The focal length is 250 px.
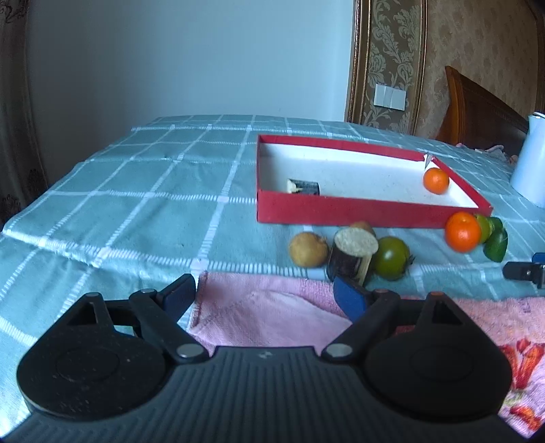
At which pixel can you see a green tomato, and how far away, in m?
(392, 257), 0.170 m

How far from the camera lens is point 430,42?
0.807m

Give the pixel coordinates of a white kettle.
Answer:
[530,164]

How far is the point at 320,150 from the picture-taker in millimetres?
388

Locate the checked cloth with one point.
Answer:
(136,204)

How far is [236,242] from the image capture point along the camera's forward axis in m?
0.217

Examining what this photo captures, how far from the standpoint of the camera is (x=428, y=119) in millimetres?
1034

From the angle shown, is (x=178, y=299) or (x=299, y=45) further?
(x=299, y=45)

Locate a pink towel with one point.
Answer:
[273,314]

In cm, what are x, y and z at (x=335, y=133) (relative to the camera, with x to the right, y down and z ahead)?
(17.3, -20.2, 58.3)

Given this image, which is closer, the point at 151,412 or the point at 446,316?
the point at 151,412

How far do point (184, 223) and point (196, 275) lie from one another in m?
0.073

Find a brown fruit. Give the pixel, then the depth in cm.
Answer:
[308,249], 18.6 cm

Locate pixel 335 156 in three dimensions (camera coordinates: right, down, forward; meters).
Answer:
(0.114, -0.095, 0.391)

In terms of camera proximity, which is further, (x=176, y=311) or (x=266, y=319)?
(x=266, y=319)

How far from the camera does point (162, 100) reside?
2.553 ft

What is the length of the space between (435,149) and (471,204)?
14.87 inches

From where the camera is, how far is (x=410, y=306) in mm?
82

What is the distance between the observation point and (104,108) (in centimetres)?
72.6

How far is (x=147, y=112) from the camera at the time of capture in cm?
78.5

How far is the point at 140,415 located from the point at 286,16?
1013 millimetres

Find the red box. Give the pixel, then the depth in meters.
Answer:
[341,210], 0.228 meters

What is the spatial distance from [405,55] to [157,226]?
112.1 cm
